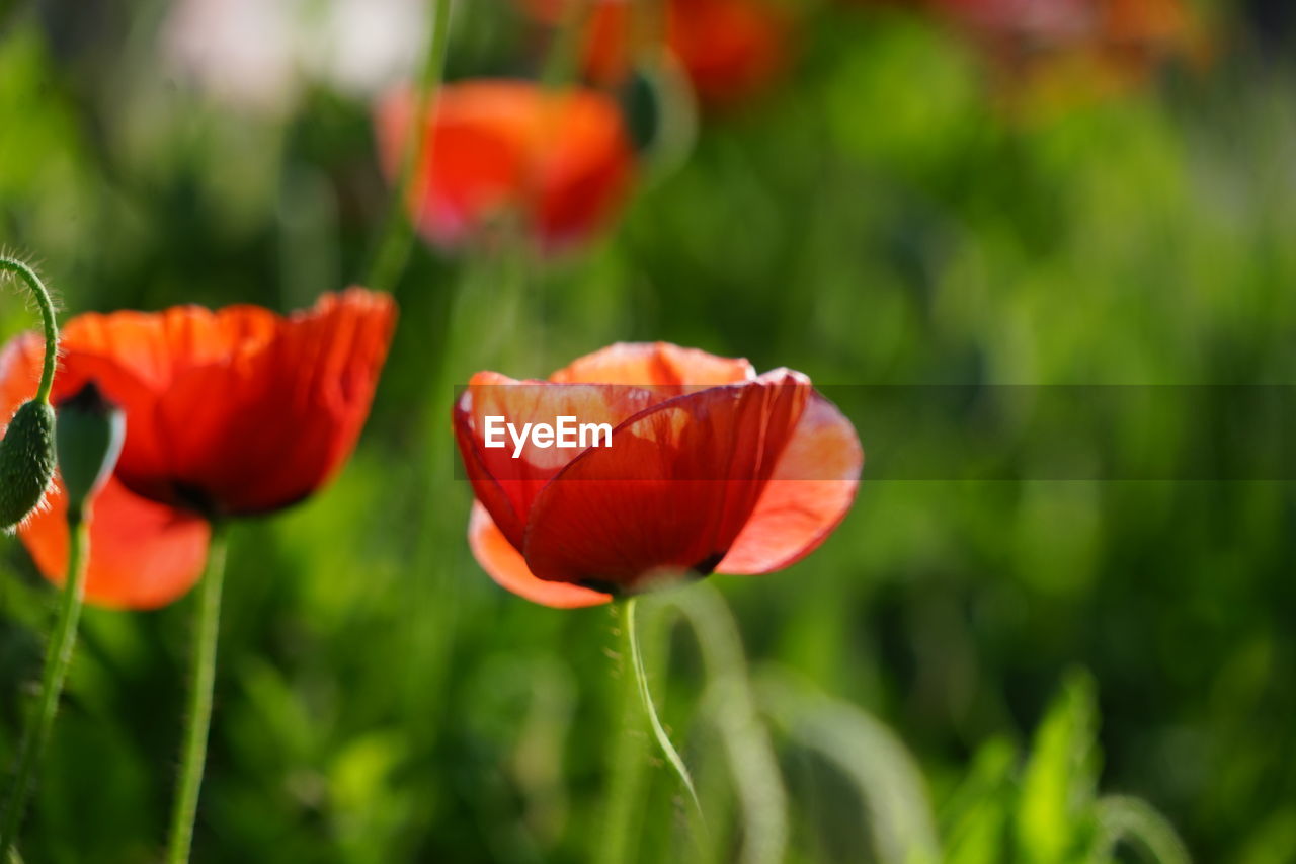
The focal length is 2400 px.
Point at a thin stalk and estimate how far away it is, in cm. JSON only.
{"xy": [197, 702], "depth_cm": 40.6}
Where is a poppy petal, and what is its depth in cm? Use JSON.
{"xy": [666, 486], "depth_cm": 38.1}
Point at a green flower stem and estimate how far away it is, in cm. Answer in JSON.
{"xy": [649, 706], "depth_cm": 36.9}
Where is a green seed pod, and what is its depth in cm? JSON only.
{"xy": [88, 443], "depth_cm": 37.0}
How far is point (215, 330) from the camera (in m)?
0.426
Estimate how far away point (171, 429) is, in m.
0.421
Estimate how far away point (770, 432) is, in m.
0.381
